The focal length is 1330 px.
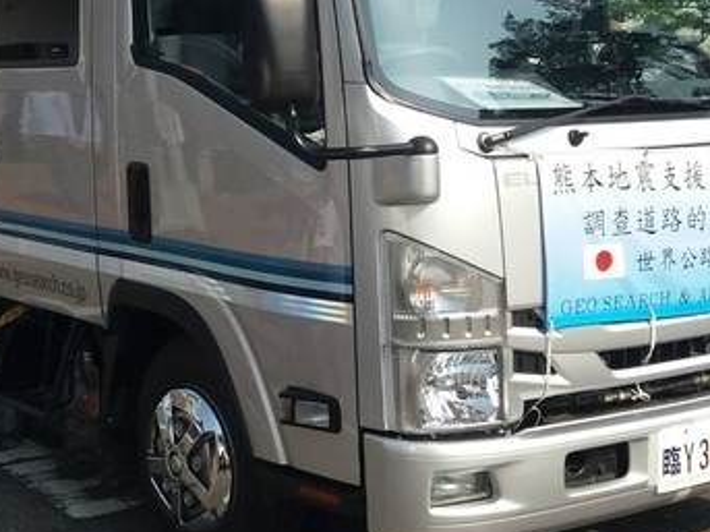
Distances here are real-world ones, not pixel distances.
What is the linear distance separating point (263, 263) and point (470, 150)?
0.74 m

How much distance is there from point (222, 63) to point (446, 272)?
3.40 ft

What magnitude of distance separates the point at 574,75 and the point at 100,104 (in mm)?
1655

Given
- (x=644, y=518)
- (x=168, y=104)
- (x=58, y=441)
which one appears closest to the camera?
(x=168, y=104)

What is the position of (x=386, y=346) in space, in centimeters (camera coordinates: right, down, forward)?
(8, 21, 348)

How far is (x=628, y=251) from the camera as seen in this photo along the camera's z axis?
12.1 ft

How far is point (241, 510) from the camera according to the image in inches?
161

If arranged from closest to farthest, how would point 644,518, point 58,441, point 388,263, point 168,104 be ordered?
1. point 388,263
2. point 168,104
3. point 644,518
4. point 58,441

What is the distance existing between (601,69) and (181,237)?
1.39m

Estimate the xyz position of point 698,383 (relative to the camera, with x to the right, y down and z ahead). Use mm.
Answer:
(1012, 347, 3943)

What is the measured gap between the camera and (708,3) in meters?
4.11

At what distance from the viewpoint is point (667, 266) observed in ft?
12.3

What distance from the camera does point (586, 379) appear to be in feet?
12.0

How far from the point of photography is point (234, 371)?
3.98m

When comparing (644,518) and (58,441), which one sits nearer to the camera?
(644,518)

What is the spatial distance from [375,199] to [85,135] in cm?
154

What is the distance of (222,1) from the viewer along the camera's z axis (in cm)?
420

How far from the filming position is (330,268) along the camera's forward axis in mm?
3594

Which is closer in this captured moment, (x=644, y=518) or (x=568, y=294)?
(x=568, y=294)

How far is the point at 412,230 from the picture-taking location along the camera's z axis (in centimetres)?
342

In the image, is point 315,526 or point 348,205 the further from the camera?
point 315,526

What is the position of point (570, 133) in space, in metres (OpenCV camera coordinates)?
(0.58, -0.36, 3.58)

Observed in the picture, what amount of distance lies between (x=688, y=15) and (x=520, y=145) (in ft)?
2.96
